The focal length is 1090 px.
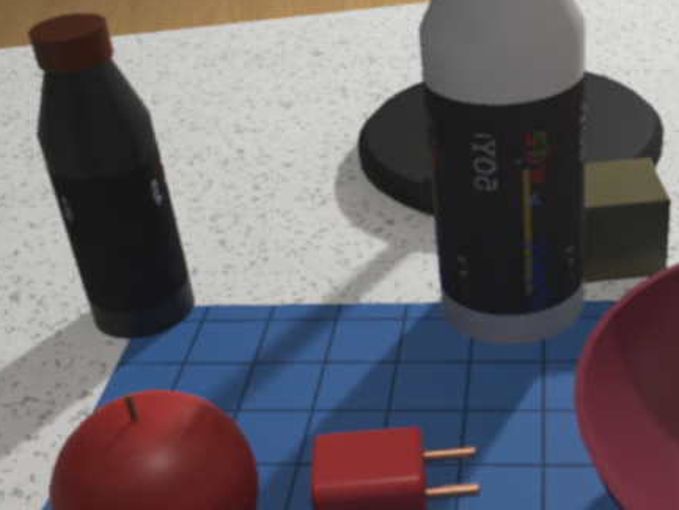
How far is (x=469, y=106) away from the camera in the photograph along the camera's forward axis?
0.407 m

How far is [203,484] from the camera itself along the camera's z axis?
1.122ft

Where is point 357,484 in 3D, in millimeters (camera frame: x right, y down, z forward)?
(6, 78, 370)

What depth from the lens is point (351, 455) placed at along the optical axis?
381mm

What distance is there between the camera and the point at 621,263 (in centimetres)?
48.6

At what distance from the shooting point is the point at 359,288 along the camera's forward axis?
0.512 m

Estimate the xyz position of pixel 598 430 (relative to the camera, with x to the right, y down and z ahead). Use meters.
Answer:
(0.086, 0.058, 0.356)

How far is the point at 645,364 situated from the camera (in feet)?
1.300

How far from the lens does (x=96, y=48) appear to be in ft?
1.445

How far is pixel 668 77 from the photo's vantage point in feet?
2.189

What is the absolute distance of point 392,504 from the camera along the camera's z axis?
14.59 inches

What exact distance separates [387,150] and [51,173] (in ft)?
0.626

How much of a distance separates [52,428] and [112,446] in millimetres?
118

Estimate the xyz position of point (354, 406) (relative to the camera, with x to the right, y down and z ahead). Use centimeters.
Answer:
(0.6, 6.1, 44.0)
